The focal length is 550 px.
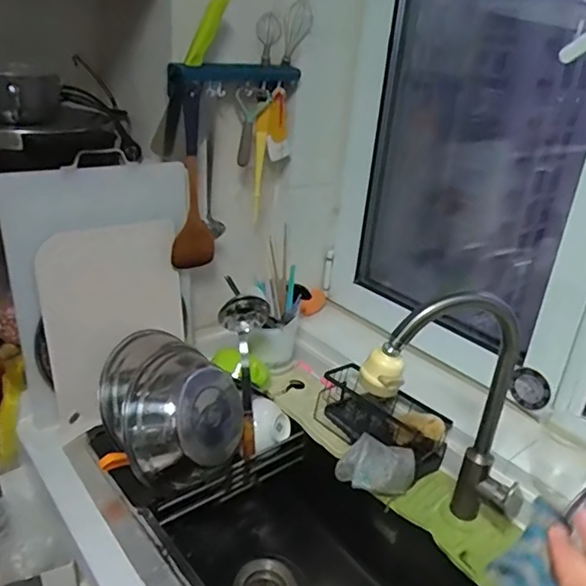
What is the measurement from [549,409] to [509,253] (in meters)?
0.762

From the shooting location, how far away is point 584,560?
0.951ft

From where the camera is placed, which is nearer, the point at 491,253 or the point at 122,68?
the point at 122,68

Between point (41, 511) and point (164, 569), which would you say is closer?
point (164, 569)

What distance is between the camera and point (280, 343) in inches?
44.75

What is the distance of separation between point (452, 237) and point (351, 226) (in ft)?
1.262

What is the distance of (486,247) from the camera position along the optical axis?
1.583 meters

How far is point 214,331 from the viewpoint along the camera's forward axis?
1159 millimetres

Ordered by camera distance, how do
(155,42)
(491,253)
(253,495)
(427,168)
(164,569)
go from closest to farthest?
(164,569), (155,42), (253,495), (427,168), (491,253)

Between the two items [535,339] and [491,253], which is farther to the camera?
[491,253]

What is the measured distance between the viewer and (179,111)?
945mm

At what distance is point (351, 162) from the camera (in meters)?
1.176

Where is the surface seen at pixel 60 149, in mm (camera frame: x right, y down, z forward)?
(-335, -206, 790)

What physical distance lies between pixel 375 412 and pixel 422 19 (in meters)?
0.790

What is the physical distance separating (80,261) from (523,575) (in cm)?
77.5

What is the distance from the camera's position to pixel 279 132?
3.516 feet

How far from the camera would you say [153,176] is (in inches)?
37.17

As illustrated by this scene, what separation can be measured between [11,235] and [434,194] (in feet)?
3.179

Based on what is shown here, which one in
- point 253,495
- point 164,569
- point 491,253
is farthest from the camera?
point 491,253

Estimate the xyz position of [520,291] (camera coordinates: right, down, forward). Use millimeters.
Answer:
(696, -3, 1676)

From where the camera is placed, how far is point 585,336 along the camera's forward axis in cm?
89.8

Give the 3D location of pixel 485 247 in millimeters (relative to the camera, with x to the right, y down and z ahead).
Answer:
(555, -133, 1580)

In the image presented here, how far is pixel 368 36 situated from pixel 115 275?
65.7cm
